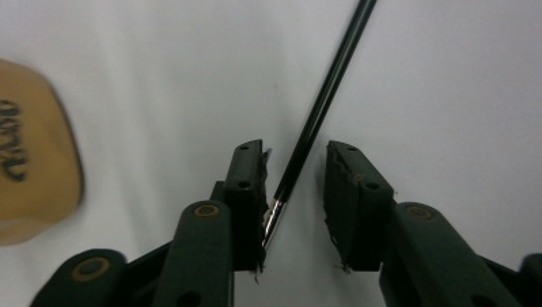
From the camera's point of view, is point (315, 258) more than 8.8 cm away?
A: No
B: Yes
B

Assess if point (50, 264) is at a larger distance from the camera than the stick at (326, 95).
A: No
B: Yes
B

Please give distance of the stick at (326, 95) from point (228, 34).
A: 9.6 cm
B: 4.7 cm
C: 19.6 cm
B

